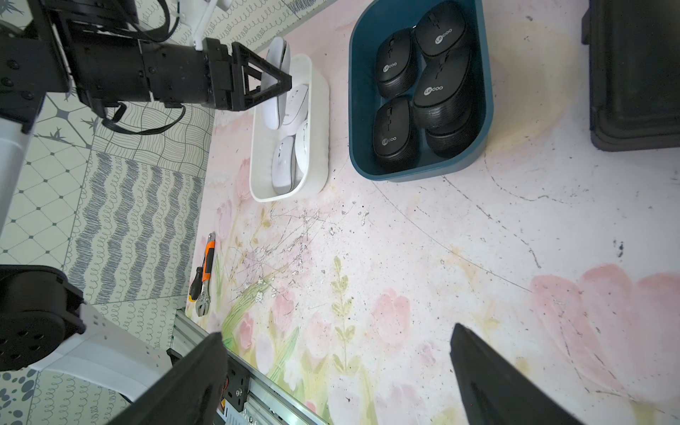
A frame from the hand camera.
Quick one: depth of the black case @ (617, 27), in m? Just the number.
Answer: 0.180
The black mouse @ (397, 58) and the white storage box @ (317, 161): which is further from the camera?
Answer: white storage box
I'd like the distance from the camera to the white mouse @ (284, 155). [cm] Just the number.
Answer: 46.8
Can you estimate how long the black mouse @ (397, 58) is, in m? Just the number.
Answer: 0.093
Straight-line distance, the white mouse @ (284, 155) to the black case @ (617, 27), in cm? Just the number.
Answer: 42.8
